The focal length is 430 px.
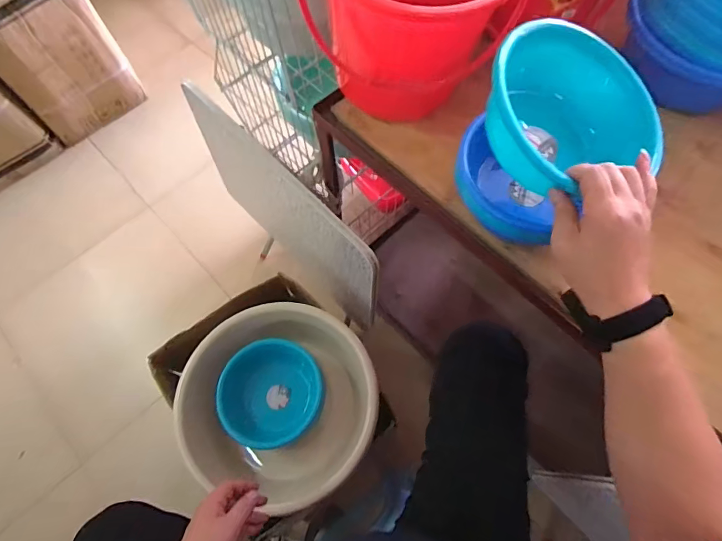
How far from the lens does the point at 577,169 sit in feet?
1.250

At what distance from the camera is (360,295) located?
2.774 feet

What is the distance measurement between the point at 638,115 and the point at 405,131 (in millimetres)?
322

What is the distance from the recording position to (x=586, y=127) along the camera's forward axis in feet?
1.599

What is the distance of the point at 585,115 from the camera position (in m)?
0.485

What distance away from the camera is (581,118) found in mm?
489

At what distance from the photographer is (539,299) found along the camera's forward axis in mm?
555

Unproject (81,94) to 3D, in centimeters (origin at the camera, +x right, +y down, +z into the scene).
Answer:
(-97.6, -61.4, 149.3)

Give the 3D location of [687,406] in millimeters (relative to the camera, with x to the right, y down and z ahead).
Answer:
(277, 116, 364)

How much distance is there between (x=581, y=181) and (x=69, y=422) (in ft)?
5.072

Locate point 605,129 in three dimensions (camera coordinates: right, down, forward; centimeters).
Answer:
(27.2, -15.6, 47.5)

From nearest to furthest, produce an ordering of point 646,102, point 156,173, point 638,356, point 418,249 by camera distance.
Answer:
1. point 638,356
2. point 646,102
3. point 418,249
4. point 156,173

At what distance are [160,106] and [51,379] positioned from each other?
1262 mm

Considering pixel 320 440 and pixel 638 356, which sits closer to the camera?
pixel 638 356

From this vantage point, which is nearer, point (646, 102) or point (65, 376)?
point (646, 102)

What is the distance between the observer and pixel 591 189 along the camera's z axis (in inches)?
14.58

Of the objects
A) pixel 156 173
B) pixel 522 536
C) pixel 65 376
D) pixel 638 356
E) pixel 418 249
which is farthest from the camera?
pixel 156 173

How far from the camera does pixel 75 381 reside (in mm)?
1335

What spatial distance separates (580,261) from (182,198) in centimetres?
137.3

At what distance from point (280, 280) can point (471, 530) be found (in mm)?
587

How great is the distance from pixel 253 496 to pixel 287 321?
37.7 cm

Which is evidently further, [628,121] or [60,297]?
[60,297]

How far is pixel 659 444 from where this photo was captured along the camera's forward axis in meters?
0.371
